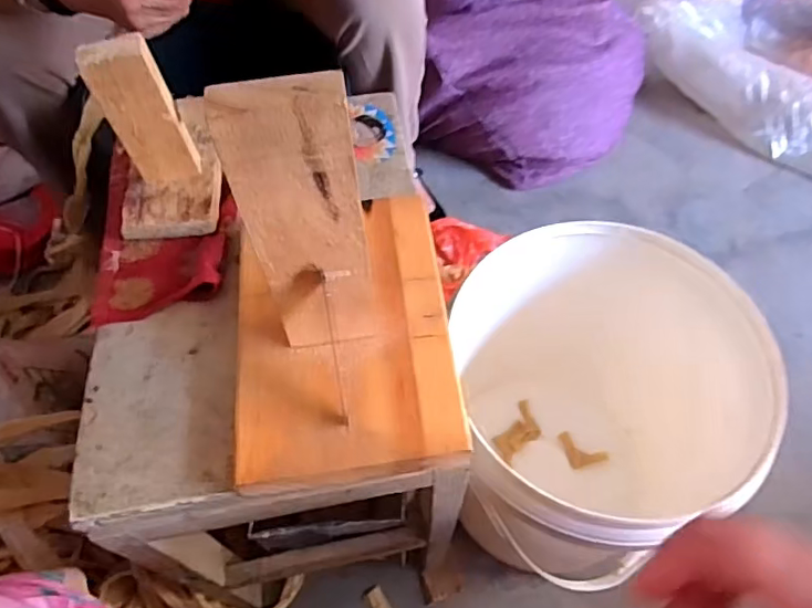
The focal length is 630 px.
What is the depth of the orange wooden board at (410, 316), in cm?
42.1
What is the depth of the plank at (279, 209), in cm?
32.9
